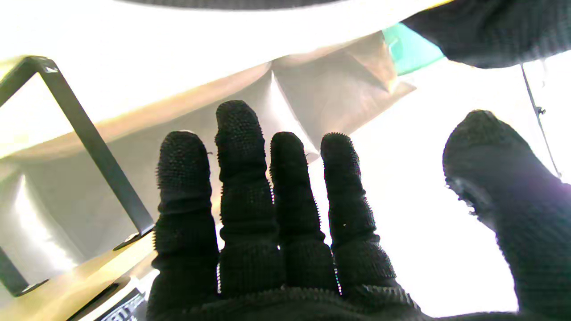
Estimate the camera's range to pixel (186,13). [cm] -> 21.2 centimeters
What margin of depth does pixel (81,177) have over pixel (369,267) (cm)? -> 23.0 centimeters
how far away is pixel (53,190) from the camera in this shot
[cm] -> 31.3 centimeters
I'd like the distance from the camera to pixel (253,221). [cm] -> 8.8 centimeters
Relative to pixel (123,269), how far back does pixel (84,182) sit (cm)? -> 15.1 centimeters
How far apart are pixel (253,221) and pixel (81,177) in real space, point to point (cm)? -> 36.2 centimeters
